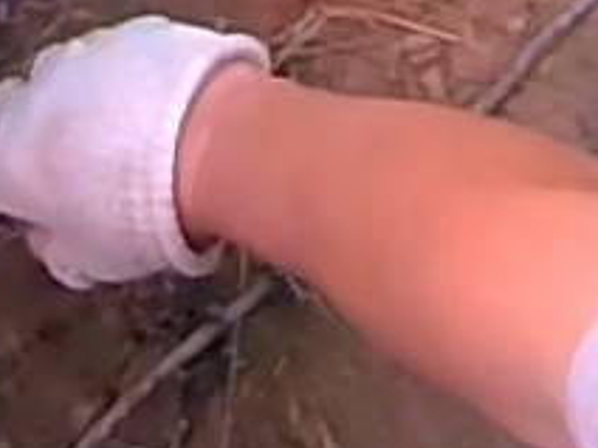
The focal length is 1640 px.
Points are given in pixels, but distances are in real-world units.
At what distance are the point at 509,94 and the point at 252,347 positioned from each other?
0.624 ft

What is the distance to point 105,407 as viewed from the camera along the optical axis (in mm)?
838

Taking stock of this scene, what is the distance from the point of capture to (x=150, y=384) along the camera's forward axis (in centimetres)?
84.3

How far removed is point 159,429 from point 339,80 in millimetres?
202

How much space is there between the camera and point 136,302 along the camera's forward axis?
835mm

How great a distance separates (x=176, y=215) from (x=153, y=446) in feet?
0.826

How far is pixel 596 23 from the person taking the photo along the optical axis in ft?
2.822

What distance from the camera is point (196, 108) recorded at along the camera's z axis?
2.034 ft

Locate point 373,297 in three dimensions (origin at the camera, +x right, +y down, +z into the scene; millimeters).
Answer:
(22, 22, 488)

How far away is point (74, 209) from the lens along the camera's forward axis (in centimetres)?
63.2

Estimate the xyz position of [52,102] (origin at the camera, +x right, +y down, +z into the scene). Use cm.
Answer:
(-9.5, -4.7, 64.0)

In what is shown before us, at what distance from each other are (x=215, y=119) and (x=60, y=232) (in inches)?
3.15

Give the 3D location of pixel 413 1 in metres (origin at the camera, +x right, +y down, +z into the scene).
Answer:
(0.060, -0.117, 0.857)

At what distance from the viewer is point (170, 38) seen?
2.119ft

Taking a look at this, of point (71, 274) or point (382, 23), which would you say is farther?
point (382, 23)

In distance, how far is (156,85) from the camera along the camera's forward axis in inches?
24.70

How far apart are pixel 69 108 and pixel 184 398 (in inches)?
10.04

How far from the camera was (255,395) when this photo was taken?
0.861 metres
